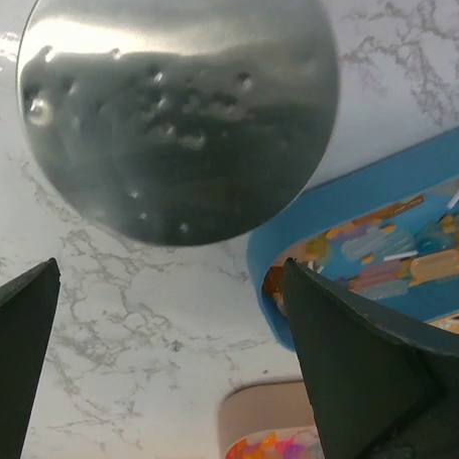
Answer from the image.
- what's the side-to-side gap from the fingers to the blue tray at pixel x=457, y=153
- Right by 6 inches
- Can you tell me the distance from the gripper's fingers to the round metal lid at pixel x=180, y=93?
- 3 inches
- How far to go forward till I'm level with the blue tray at pixel x=457, y=153?
- 3 inches
